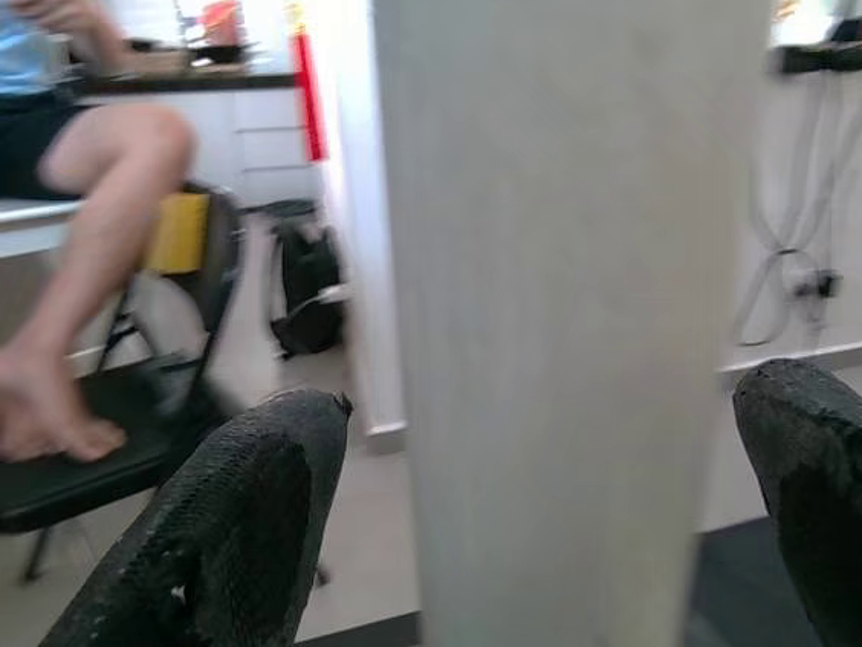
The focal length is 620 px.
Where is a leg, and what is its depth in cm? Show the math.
Location: (124, 156)
Opposite edges: (49, 435), (129, 106)
Apparent size = sqrt((129 - 49)^2 + (435 - 106)^2) = 339 px
Real size: about 48.7 cm
Distance = focal length * real size / apparent size = 620 * 48.7 / 339 = 89.1 cm
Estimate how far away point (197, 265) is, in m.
0.87
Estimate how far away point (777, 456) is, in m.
0.09
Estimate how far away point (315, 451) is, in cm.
8.5
